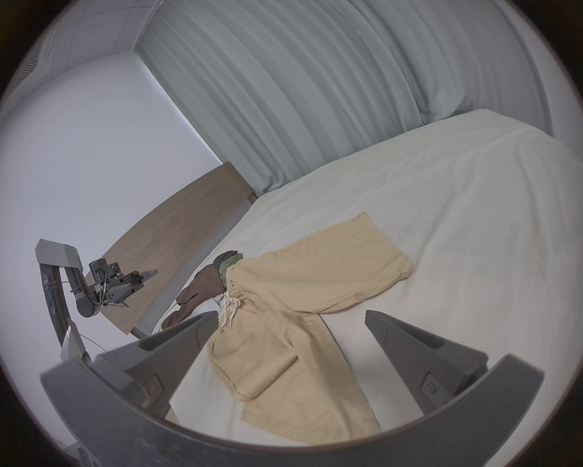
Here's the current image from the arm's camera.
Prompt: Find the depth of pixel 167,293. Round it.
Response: I'd estimate 0.78 m.

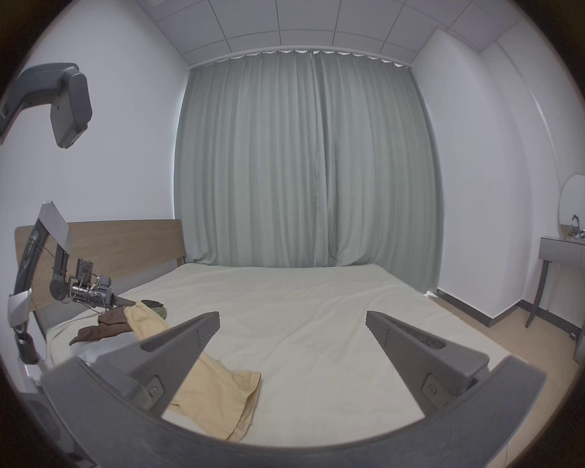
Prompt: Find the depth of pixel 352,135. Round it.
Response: I'd estimate 1.28 m.

